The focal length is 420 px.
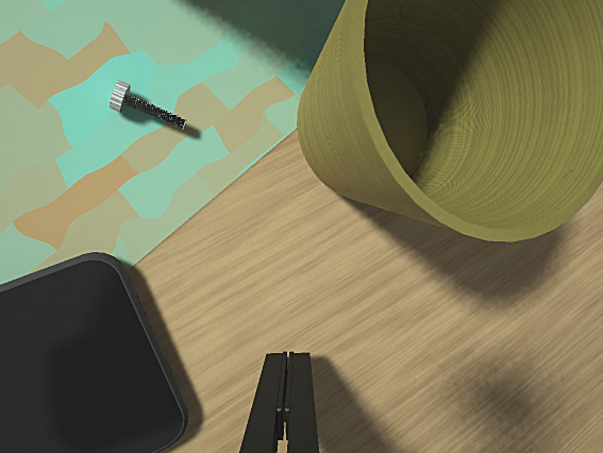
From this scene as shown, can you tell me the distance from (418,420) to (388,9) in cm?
16.7

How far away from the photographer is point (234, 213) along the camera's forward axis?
156 millimetres

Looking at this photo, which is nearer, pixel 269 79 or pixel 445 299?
pixel 269 79

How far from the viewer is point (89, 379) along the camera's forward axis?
0.13 meters

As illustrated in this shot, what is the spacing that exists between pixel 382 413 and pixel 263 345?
6.4 centimetres

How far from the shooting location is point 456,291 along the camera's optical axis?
19.0 cm

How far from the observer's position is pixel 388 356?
17.9 centimetres

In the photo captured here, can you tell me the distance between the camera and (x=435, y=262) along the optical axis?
186 millimetres

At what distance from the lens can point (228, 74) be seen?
6.08 inches

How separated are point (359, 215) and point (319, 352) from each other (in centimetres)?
5.9

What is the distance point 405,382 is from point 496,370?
0.05 metres

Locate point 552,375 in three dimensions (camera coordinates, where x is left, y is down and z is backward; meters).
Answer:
(-0.130, 0.078, -0.211)

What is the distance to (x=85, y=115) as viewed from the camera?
0.14m

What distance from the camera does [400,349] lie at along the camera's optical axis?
0.593 ft

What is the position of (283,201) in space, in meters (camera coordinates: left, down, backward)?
(0.007, -0.010, -0.162)
